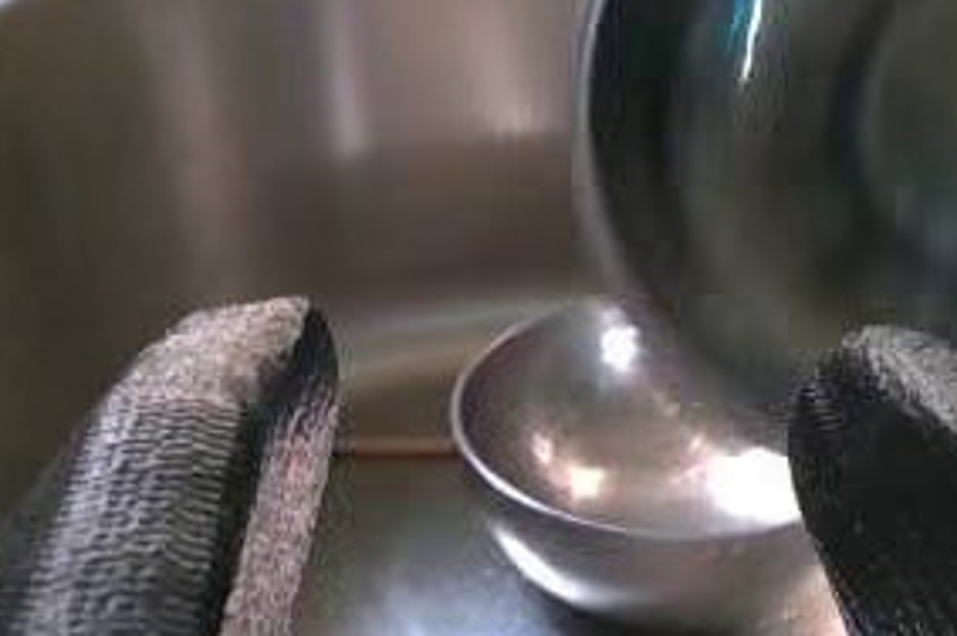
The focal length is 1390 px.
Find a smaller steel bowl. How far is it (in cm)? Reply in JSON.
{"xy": [630, 482], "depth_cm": 48.0}
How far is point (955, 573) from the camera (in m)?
0.073
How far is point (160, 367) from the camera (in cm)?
8.0
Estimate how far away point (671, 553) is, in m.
0.418
